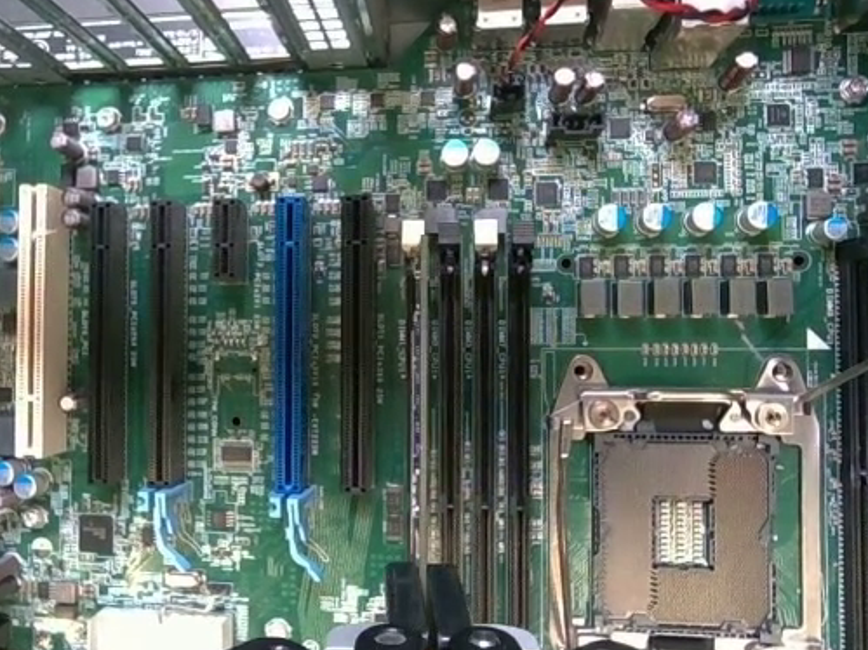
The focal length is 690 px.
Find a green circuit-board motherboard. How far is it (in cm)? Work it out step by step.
Position in the image: (672, 525)
Endpoints: (64, 373), (836, 364)
Size in pixels = √((836 - 64)² + (373 - 364)²) = 772 px
Physical size ≈ 23.8 cm
Distance from the camera = focal length · physical size / size in pixels = 690 · 23.8 / 772 = 21.3 cm
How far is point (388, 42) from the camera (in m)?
0.214
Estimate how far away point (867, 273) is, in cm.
19.3
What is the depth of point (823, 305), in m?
0.198
